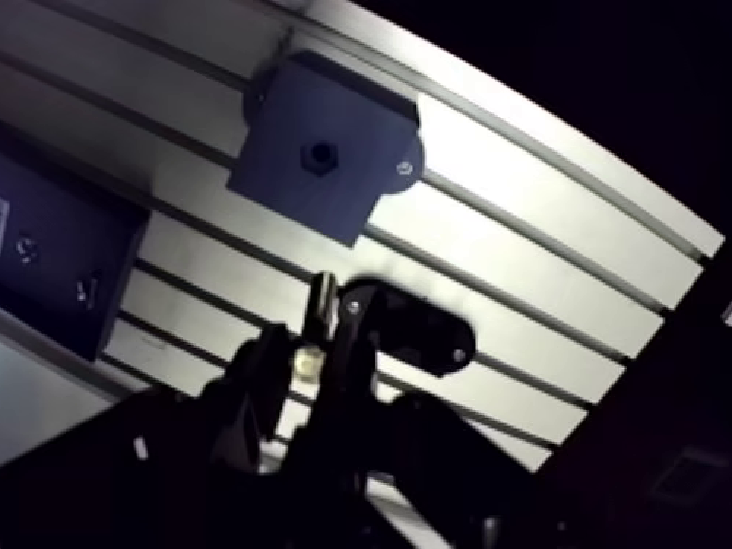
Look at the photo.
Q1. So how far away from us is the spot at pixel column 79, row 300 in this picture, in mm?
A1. 388 millimeters

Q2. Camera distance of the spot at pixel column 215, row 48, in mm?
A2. 316 millimeters

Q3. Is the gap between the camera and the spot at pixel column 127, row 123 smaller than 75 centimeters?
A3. yep

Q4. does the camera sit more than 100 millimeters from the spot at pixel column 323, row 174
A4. yep

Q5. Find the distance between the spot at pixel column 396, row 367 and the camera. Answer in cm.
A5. 41.0 centimeters

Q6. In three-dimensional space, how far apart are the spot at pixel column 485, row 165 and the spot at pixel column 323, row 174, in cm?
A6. 11.4 centimeters

